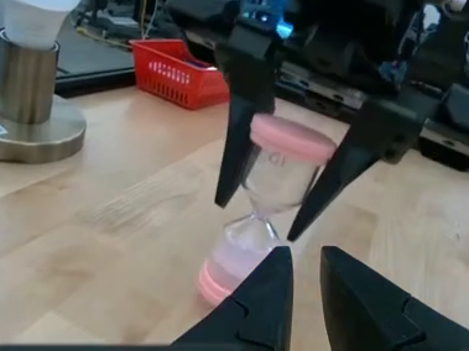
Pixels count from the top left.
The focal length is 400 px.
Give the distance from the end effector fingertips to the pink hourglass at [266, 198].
0.094 m

